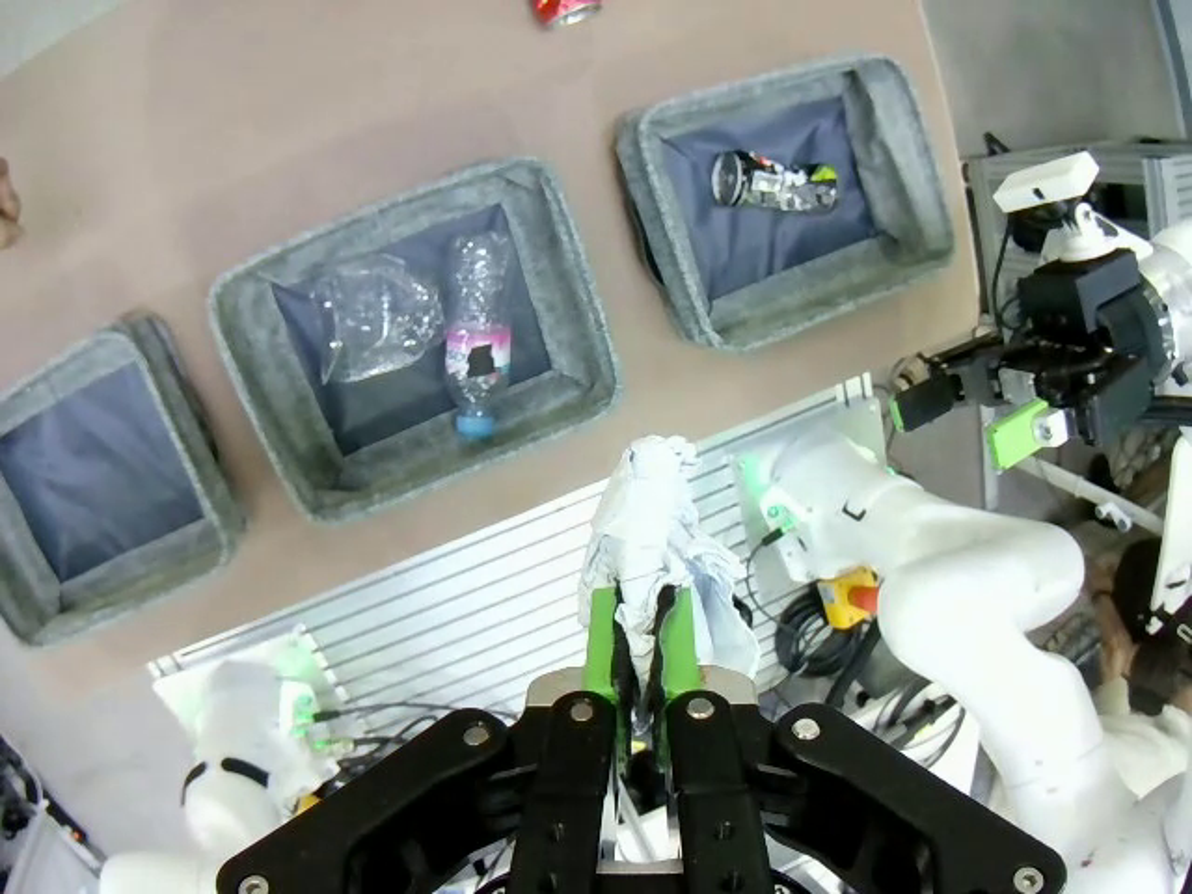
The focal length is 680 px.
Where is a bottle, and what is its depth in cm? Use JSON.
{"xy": [477, 315], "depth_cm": 52.3}
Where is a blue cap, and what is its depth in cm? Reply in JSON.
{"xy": [474, 427], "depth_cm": 56.6}
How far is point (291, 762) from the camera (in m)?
0.698
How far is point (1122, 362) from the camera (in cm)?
27.5
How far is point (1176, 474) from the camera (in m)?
1.204
